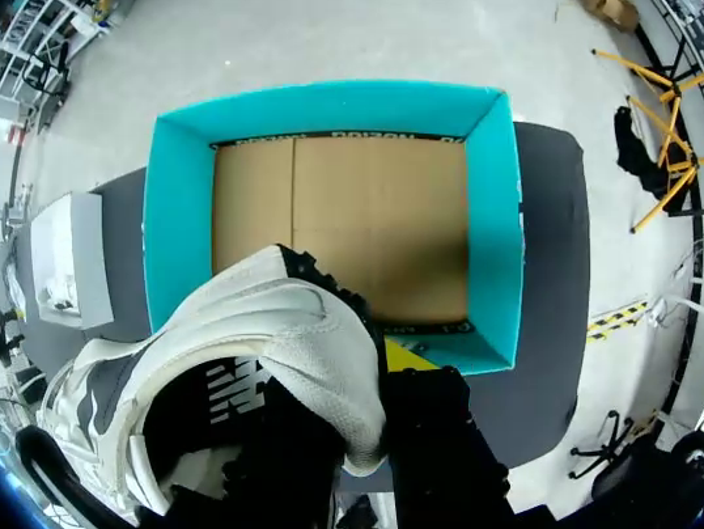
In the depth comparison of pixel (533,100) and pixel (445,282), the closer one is pixel (445,282).
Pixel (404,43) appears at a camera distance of 103.2 cm.
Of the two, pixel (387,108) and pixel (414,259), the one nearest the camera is pixel (387,108).
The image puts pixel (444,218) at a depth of 36.7 cm.
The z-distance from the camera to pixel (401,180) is 36.7 cm.
